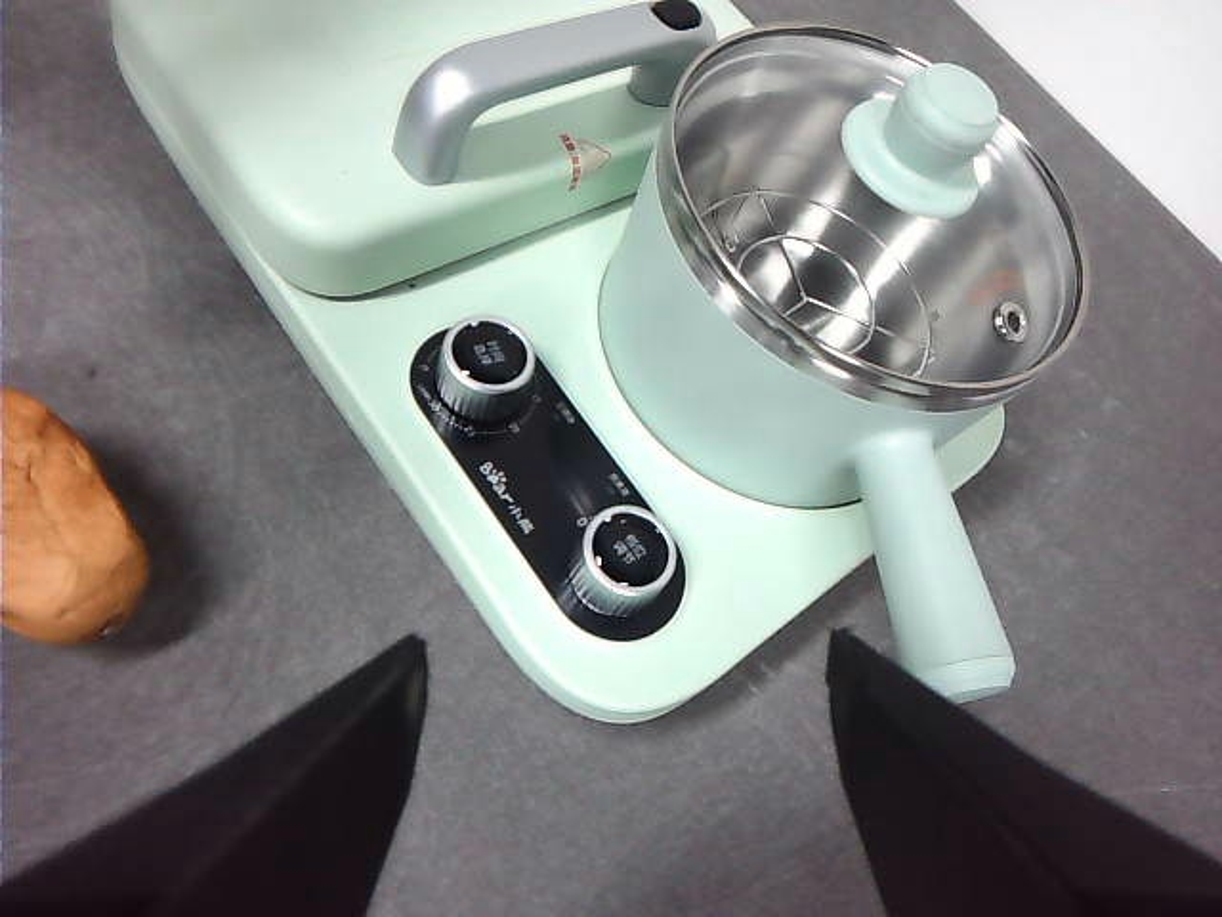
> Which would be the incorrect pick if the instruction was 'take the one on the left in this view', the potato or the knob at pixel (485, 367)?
The knob.
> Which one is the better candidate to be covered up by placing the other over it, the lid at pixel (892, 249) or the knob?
The knob.
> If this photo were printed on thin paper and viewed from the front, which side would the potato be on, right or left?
Left.
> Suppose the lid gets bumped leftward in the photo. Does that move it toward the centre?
Yes.
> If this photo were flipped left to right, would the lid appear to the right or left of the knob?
Left.
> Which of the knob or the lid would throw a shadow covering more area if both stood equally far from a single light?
The lid.
